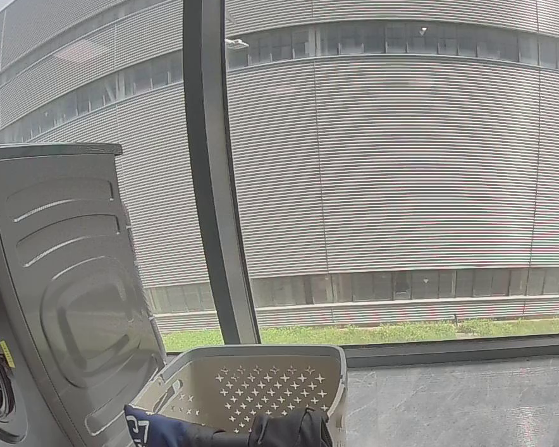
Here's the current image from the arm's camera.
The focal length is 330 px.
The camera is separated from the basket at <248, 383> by 70.5 centimeters.
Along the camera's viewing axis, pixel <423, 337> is 114.7 centimeters out.
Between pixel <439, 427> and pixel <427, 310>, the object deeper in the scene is pixel <427, 310>.
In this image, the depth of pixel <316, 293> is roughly 123.0 centimeters.
